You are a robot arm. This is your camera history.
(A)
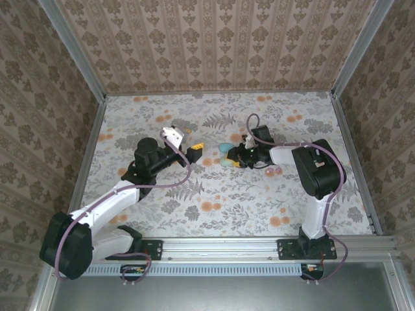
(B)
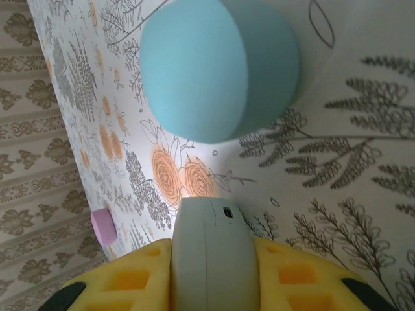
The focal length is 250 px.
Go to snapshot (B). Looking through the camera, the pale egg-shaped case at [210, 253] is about 3 inches away.
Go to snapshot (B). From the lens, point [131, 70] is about 7 inches away.
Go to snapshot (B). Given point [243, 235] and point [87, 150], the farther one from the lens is point [87, 150].
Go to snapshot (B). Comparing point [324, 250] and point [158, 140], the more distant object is point [158, 140].
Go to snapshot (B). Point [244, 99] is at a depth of 2 inches.
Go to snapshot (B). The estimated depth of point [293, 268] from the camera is 3 inches.
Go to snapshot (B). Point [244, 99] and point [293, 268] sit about 2 inches from each other.
